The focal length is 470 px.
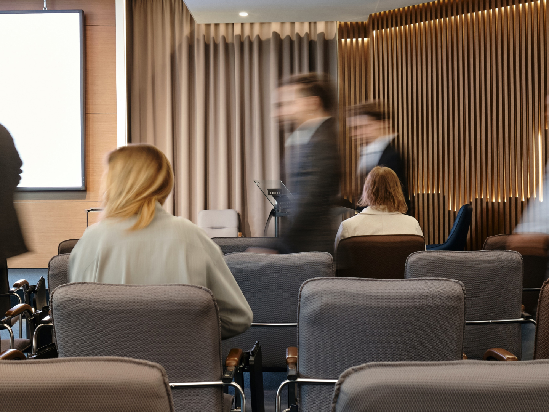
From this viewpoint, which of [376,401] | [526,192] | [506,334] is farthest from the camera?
[526,192]

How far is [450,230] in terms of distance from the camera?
642 centimetres

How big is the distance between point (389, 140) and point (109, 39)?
4838 mm

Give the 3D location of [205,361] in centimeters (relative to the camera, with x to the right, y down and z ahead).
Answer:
(-19, 43, 132)

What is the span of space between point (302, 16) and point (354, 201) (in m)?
2.62

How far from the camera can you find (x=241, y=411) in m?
1.46

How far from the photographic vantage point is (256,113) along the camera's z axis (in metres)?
7.00

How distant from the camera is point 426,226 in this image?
6.54 m

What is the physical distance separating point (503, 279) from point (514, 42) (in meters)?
5.04

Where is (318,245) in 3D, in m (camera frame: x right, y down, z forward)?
(0.22, 0.19, 2.33)

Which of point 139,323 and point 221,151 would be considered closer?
point 139,323

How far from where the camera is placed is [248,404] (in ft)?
7.80

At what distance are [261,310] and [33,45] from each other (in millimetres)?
6134

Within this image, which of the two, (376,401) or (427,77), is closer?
(376,401)

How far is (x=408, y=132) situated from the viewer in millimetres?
6663

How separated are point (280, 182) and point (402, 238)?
454cm

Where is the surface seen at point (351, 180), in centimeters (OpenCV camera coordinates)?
(115, -39, 714)

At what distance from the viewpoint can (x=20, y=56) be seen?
657 cm

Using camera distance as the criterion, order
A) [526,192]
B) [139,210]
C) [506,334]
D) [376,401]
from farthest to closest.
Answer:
[526,192], [506,334], [139,210], [376,401]

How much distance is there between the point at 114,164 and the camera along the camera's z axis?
1668mm

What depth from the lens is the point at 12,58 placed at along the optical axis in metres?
6.57

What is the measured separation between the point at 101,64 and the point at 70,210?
2.12 meters

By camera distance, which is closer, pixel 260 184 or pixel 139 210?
pixel 139 210
